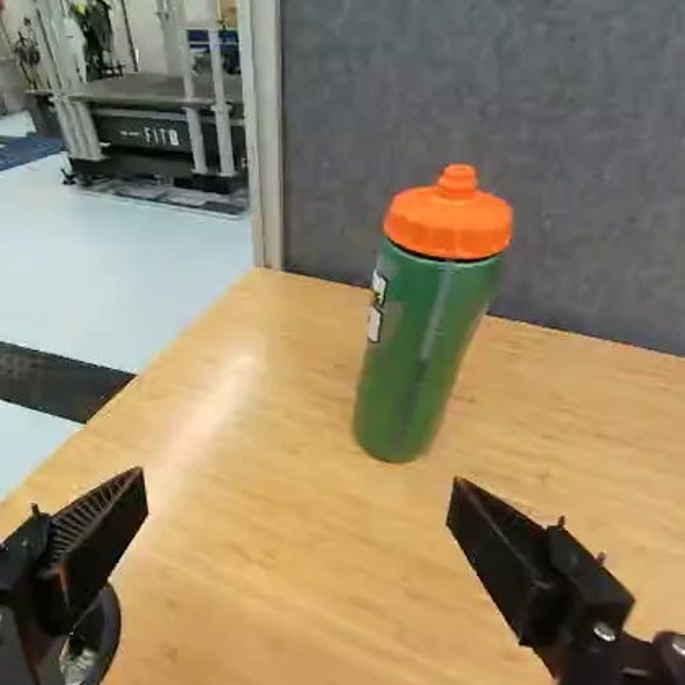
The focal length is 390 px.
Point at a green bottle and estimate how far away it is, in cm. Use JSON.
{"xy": [446, 230], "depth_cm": 20.5}
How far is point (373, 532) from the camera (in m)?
0.292
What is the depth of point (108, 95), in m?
2.215
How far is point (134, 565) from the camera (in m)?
0.275
